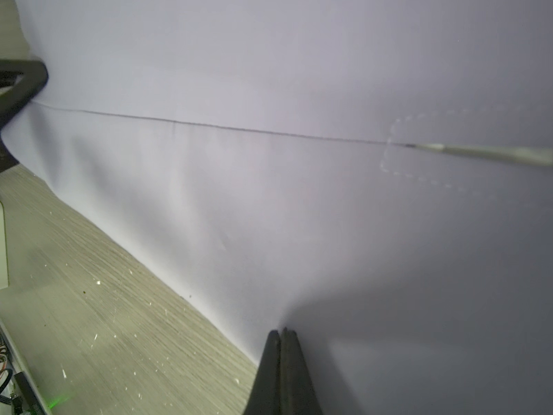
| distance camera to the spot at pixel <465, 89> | 5.8 cm |
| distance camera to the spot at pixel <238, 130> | 9.1 cm |
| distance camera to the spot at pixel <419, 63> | 6.2 cm |
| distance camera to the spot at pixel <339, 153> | 7.4 cm |
